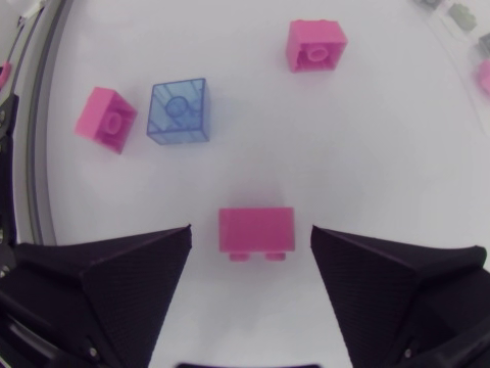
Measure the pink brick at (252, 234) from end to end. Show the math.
True size ≈ 3.1 cm
Edges: (219, 235), (293, 233)
Size in pixels = √((293 - 219)² + (235 - 233)²) = 74 px
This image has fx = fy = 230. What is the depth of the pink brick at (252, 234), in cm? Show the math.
Depth = focal length · true size / size in pixels = 230 · 3.1 / 74 = 9.6 cm
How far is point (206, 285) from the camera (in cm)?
11.8
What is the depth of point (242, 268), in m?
0.120
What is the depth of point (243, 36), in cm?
15.0
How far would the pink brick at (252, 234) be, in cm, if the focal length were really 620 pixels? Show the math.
Depth = focal length · true size / size in pixels = 620 · 3.1 / 74 = 26.0 cm
